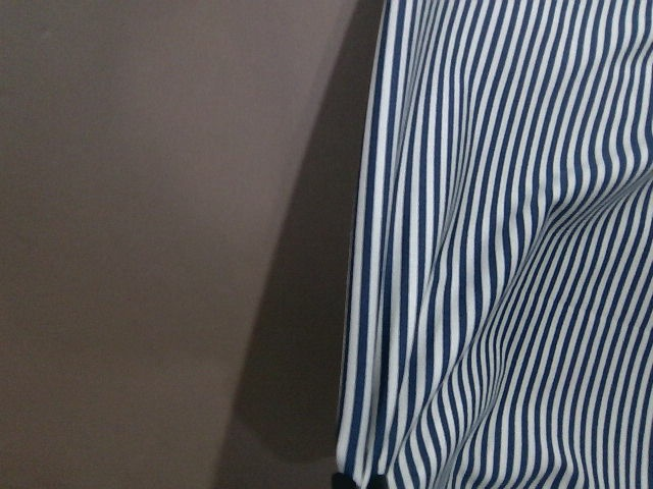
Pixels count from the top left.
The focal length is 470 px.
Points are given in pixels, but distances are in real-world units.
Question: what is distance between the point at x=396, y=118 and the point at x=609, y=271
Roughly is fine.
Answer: Roughly 152 millimetres

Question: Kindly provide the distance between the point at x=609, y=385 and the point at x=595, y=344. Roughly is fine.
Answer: Roughly 24 millimetres

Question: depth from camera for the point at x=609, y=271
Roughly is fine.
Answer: Roughly 246 millimetres

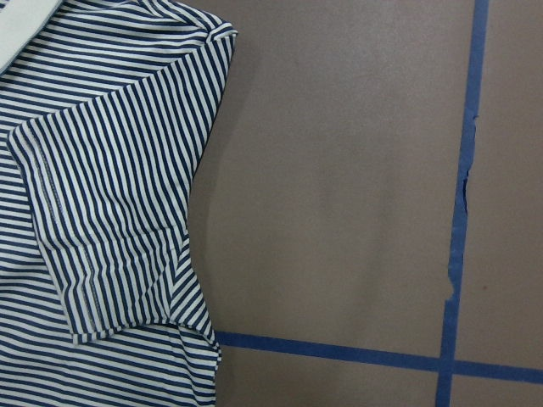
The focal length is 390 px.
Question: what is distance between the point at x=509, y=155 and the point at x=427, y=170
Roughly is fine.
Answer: Roughly 59 millimetres

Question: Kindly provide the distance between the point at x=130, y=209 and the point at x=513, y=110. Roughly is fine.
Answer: Roughly 282 millimetres

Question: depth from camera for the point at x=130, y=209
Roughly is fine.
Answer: Roughly 274 millimetres

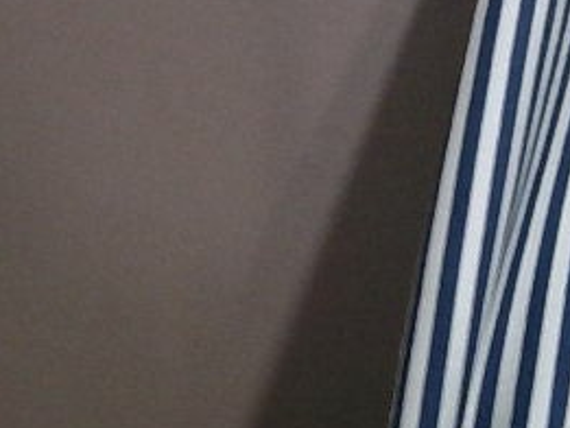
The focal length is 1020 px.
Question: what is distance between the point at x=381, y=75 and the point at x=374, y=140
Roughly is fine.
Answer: Roughly 14 millimetres

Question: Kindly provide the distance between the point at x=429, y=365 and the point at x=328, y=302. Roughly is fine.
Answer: Roughly 37 millimetres

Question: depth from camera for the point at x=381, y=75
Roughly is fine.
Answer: Roughly 221 millimetres

